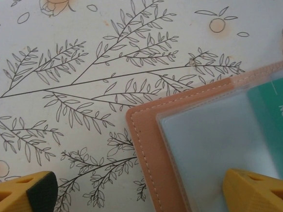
In the wrist camera view, aligning the jaws with the card holder located at (x=147, y=152) takes a move of 0 cm to the right and 1 cm up.
The card holder located at (x=147, y=152) has a depth from the camera of 10 cm.
